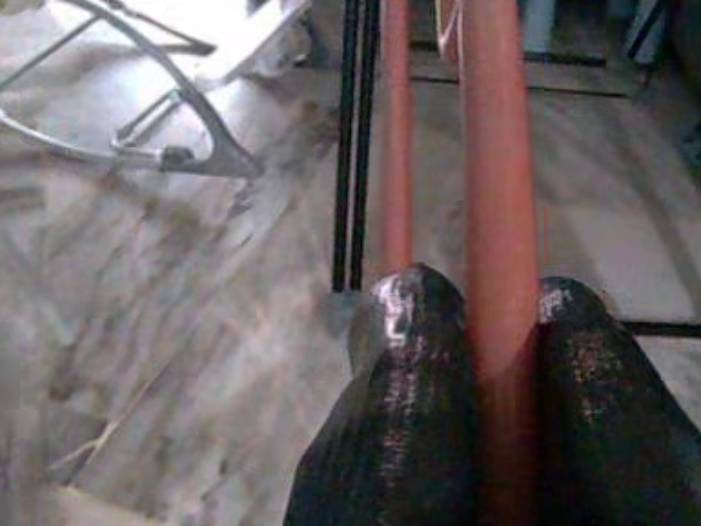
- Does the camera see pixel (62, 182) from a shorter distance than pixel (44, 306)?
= No
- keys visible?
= No
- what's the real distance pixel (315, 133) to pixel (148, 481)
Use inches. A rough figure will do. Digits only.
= 27
